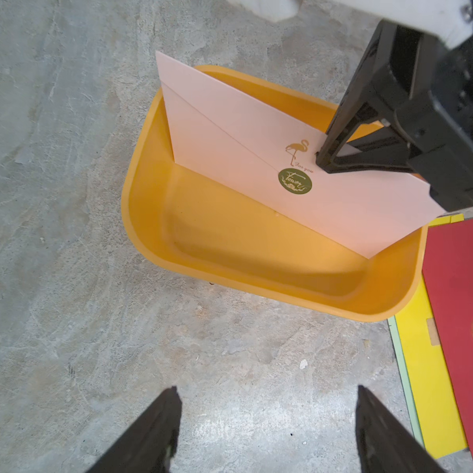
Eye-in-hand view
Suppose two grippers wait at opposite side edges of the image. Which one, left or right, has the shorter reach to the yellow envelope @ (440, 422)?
right
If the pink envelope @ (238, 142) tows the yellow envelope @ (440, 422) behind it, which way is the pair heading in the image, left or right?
left
